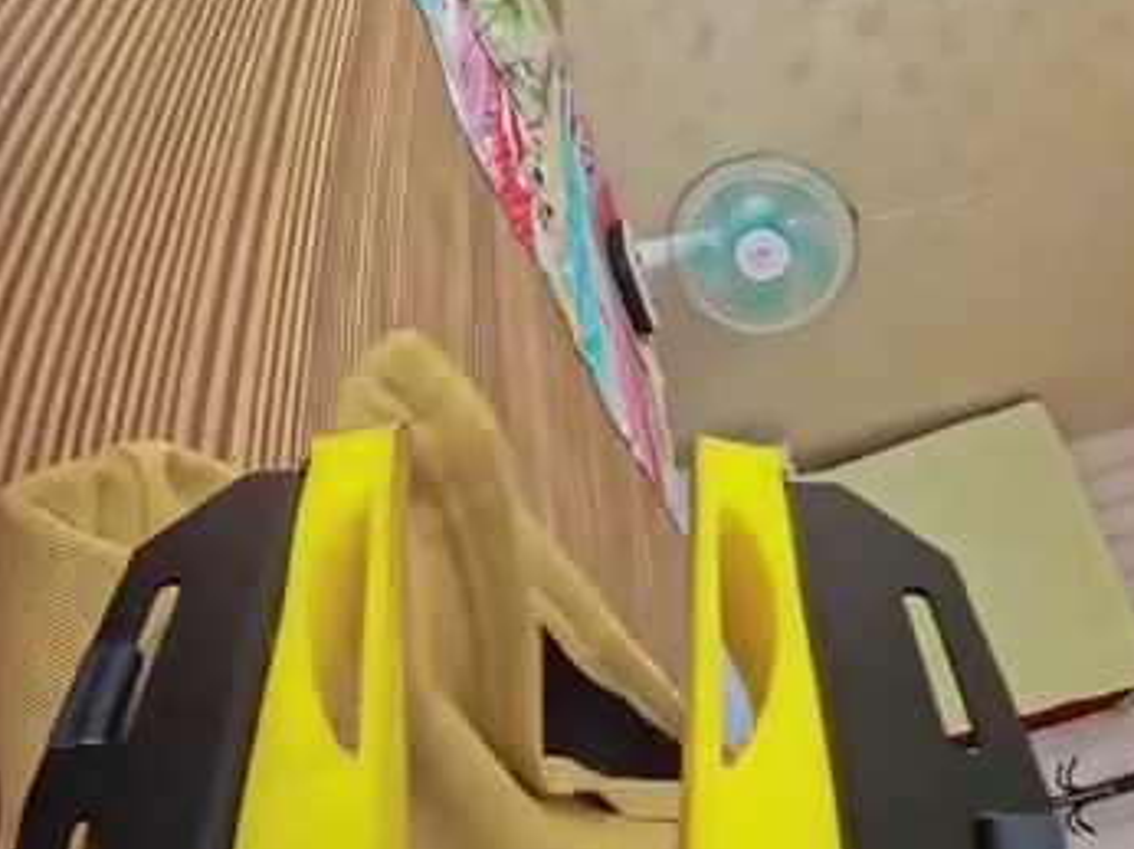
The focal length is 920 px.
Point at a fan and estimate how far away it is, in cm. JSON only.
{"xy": [762, 250], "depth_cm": 195.8}
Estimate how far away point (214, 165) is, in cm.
46.7
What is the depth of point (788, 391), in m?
2.929
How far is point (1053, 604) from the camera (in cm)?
271.8
